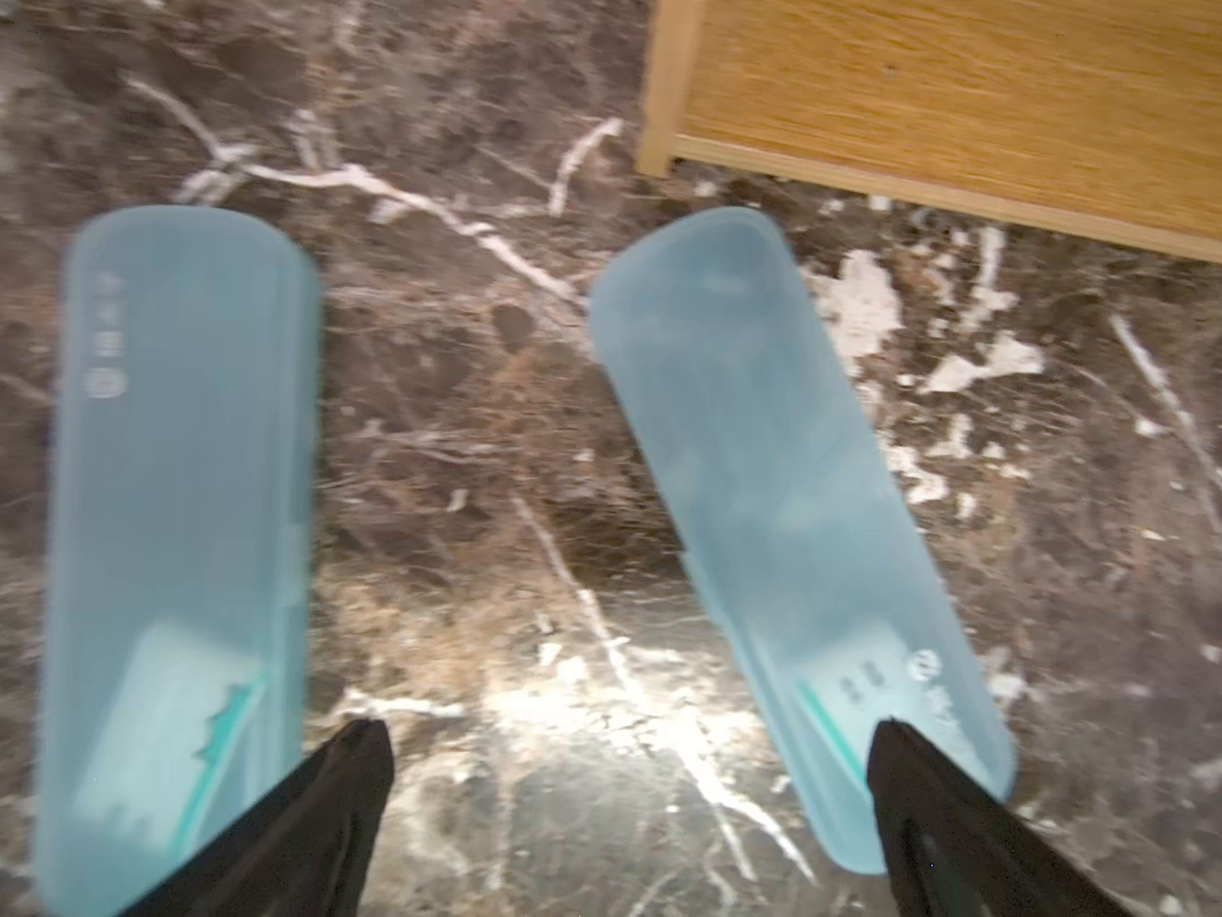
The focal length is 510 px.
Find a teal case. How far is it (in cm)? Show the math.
Pixel: (193, 297)
Opposite edges: (49, 557), (307, 572)
Size in pixels = √((307 - 49)² + (572 - 557)²) = 258 px
Real size ≈ 8.0 cm
Depth = focal length · real size / size in pixels = 510 · 8.0 / 258 = 15.8 cm
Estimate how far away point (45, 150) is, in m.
0.184
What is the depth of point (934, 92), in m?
0.177
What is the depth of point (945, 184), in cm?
17.6
